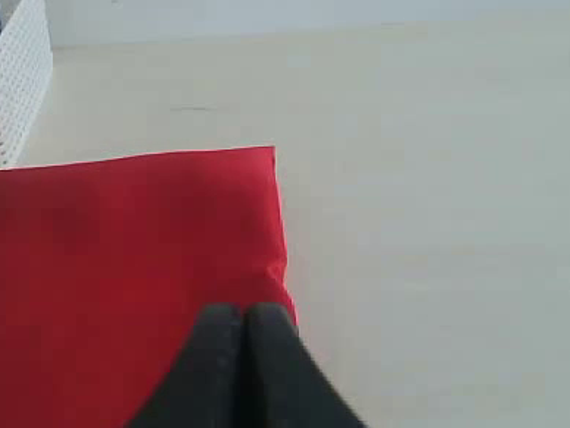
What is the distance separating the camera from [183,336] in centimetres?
36.2

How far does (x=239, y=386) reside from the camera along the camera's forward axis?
0.323 ft

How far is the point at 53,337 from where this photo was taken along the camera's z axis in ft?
1.19

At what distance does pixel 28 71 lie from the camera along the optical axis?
1.764 feet

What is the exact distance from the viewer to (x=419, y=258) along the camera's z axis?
1.350 ft

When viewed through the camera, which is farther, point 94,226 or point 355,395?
point 94,226

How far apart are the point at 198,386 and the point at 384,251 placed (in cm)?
33.5

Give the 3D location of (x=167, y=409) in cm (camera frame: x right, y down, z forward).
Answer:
(-1.4, 2.2, 8.5)

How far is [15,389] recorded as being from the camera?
340mm

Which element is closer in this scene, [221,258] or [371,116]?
[221,258]

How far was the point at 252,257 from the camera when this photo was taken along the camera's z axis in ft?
1.26

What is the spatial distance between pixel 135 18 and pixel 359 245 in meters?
0.36

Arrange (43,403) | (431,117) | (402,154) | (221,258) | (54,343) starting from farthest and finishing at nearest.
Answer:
(431,117) → (402,154) → (221,258) → (54,343) → (43,403)

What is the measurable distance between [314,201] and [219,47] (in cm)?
25.3

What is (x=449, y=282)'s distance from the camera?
1.299 ft

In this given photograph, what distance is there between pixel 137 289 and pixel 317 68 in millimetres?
296

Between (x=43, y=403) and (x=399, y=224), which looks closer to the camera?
(x=43, y=403)

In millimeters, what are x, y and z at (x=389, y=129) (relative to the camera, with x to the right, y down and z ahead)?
(75, -61, 524)

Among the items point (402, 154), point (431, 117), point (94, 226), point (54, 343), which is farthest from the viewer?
point (431, 117)

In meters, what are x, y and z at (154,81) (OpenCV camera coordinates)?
(-0.111, -0.112, 0.601)

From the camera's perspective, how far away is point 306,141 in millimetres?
516

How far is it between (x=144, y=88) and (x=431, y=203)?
0.879 ft

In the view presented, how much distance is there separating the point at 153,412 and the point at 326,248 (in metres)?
0.34
